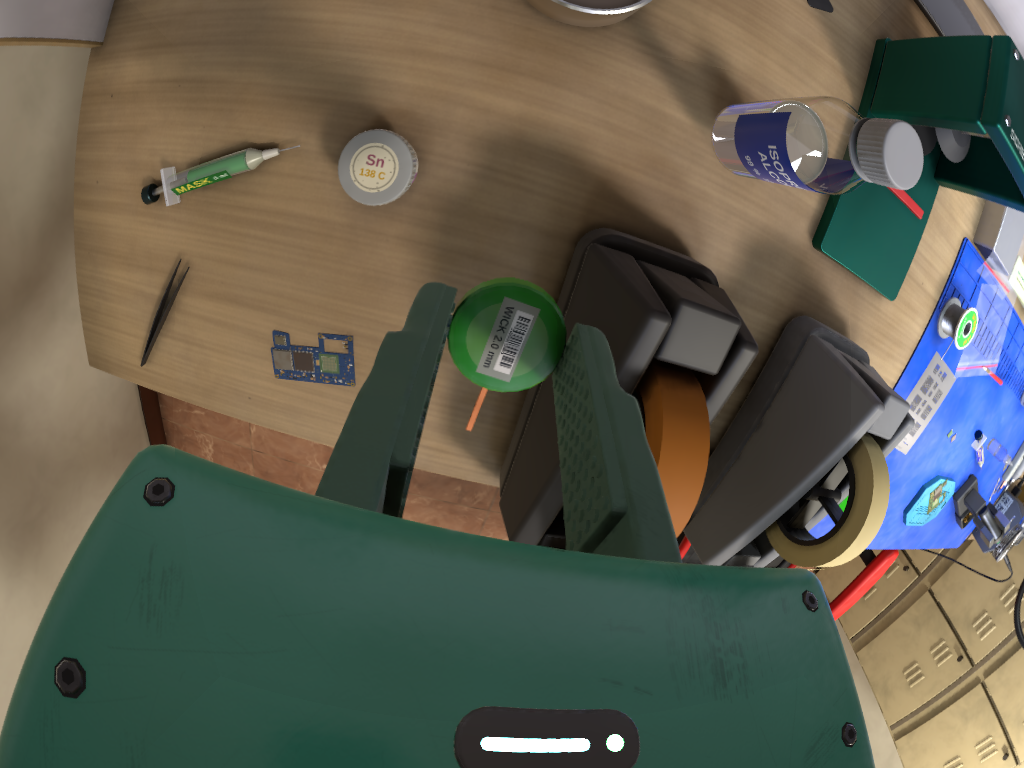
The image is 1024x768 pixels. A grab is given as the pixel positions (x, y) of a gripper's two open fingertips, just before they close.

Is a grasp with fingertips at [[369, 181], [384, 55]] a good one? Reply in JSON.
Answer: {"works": false, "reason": "finger_hits_object"}

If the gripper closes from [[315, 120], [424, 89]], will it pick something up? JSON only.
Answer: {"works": false, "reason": "misses"}

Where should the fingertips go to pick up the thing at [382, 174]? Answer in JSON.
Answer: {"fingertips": [[383, 114], [389, 217]]}

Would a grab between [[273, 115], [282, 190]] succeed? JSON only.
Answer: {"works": false, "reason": "off_balance"}

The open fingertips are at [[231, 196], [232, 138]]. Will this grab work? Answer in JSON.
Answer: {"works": true}

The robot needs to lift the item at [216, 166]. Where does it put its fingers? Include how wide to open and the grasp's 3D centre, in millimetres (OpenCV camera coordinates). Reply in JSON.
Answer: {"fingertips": [[221, 141], [224, 197]], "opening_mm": 38, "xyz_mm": [-187, -138, 211]}

